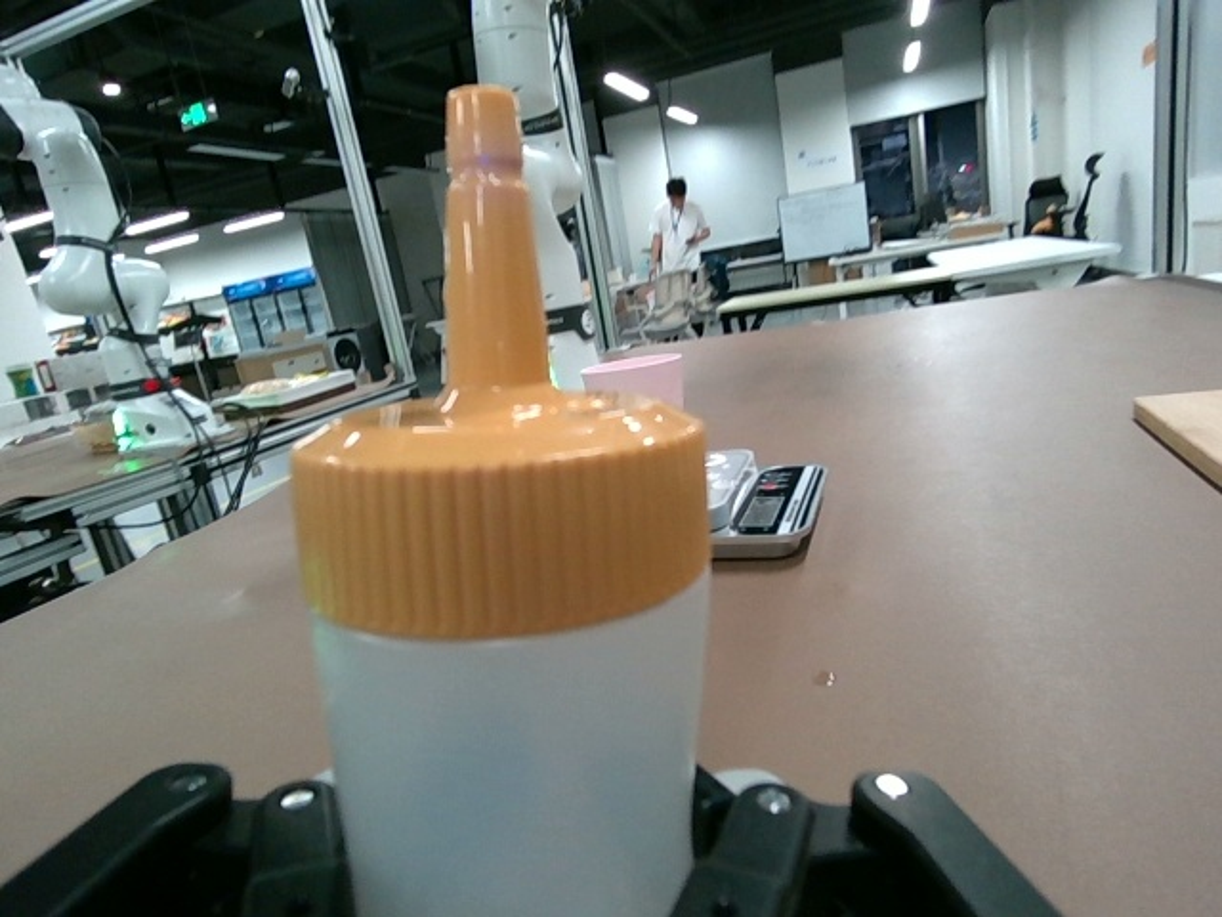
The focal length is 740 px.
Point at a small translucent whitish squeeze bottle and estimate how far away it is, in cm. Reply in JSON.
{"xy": [503, 535], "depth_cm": 7.4}
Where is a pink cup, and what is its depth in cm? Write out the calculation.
Position in the image: (655, 377)
Edge pixels: (585, 381), (682, 381)
Size in pixels = 682 - 585 = 97 px
True size ≈ 7.0 cm
Depth = focal length * true size / size in pixels = 740 * 7.0 / 97 = 53.4 cm
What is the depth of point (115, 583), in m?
0.652
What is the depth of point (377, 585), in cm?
7.7
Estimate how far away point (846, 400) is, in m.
0.854
